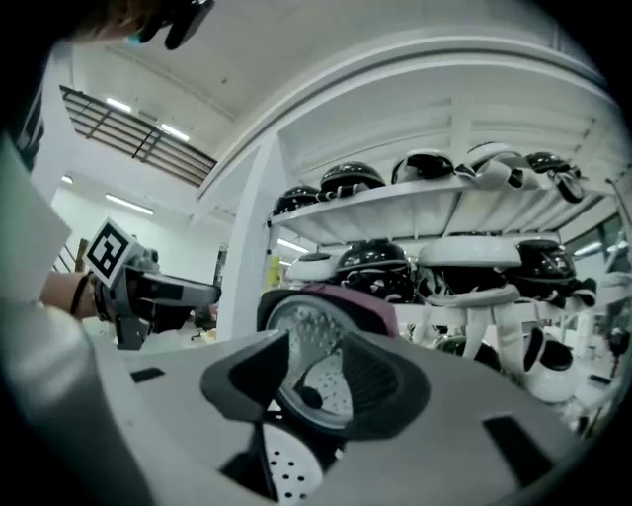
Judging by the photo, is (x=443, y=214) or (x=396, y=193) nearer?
(x=396, y=193)

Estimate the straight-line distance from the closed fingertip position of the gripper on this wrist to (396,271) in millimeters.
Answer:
469

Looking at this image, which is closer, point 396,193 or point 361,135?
point 396,193

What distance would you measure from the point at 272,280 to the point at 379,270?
0.562 metres

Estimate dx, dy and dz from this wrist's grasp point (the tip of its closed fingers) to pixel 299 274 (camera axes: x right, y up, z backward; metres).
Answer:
(-0.070, -0.033, -0.554)

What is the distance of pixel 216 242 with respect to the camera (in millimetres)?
3784

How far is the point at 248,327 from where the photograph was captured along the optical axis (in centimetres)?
74.5

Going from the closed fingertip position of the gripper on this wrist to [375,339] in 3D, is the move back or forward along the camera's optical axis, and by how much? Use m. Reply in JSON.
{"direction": "back", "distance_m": 0.020}

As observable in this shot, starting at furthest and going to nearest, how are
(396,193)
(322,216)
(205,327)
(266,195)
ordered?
(205,327) > (266,195) > (322,216) > (396,193)

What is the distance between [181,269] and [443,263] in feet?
15.092

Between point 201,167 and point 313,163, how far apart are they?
2816mm

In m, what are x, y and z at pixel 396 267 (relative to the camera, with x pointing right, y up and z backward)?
(0.281, -0.044, -0.490)

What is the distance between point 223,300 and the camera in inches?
30.85

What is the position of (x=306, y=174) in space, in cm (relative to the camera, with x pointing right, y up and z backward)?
(-13.5, 105.5, -180.9)

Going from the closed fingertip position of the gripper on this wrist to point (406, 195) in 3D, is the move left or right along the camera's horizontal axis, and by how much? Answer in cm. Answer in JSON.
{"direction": "right", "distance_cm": 32.6}

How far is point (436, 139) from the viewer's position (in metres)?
0.997

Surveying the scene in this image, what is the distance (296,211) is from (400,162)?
532 millimetres

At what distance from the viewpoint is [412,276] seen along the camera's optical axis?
21.27 inches

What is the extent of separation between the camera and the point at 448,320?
30.5cm

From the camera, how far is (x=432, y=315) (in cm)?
33.7

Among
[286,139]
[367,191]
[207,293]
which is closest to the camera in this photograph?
[207,293]

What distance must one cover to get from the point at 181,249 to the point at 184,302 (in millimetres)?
4361

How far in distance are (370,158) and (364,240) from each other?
104.4 centimetres

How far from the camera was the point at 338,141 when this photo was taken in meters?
1.307

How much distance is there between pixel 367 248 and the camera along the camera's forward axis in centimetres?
54.5

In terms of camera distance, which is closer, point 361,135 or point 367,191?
point 367,191

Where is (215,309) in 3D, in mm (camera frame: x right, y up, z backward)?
(-2628, -1425, -3315)
